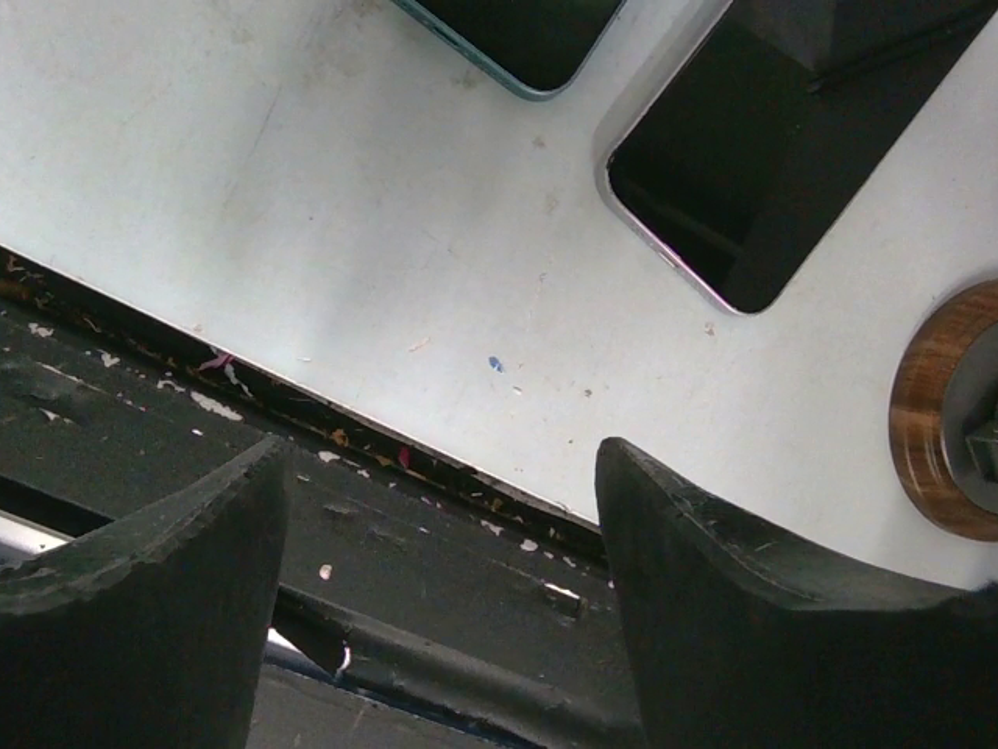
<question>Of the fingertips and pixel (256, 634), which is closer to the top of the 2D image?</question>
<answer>The fingertips are closer to the top edge than pixel (256, 634).</answer>
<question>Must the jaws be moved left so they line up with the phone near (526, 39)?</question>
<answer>No.</answer>
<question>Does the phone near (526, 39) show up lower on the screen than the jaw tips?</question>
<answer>No.</answer>
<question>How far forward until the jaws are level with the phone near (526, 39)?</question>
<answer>4.3 inches along the approach axis.</answer>
